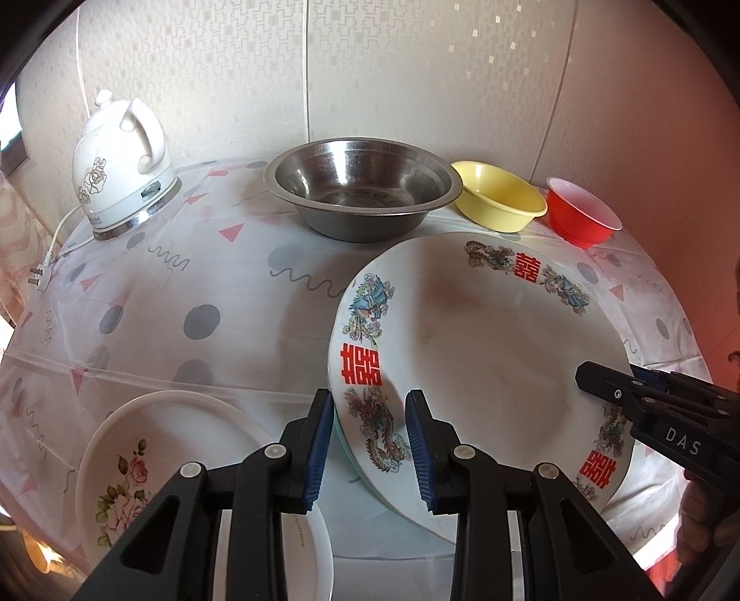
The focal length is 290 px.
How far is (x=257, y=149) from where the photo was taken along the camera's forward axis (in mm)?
353

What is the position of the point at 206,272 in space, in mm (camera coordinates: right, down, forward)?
(-135, -42, 208)

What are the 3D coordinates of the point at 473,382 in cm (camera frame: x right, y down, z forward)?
(6.2, 3.5, 15.7)

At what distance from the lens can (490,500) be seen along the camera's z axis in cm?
5.7

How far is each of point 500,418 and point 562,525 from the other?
10.5cm

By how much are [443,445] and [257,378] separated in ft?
0.389

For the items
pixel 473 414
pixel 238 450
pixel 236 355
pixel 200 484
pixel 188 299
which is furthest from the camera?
pixel 188 299

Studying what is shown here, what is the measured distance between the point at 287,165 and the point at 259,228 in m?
0.069

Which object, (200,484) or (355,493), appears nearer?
(200,484)

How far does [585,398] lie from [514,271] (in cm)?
10.5

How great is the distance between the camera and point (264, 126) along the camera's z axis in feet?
1.064

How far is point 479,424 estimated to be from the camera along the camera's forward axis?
0.467 feet

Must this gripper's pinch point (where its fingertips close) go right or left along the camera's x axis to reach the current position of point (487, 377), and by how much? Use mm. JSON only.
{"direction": "right", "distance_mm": 72}

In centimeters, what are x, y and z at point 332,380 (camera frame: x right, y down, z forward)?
(-1.5, 2.5, 12.2)

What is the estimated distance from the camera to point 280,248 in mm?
227

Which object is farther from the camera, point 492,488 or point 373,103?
point 373,103

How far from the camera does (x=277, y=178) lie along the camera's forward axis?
0.217 meters

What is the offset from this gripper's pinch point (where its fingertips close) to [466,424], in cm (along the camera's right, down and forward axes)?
(5.4, 2.1, 1.2)

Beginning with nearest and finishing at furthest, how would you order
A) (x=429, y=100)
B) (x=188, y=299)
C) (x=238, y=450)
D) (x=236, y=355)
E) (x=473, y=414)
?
(x=238, y=450)
(x=473, y=414)
(x=236, y=355)
(x=188, y=299)
(x=429, y=100)

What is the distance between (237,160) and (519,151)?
1.510ft

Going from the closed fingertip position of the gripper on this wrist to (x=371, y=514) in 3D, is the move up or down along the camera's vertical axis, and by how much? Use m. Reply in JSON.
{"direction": "down", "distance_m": 0.060}

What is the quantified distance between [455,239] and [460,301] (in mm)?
44

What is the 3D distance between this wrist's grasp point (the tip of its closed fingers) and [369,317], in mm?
43

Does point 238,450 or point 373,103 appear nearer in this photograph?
point 238,450

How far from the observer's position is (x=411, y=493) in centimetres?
9.7

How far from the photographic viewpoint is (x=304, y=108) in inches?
12.28

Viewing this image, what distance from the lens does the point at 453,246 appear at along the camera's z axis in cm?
18.8
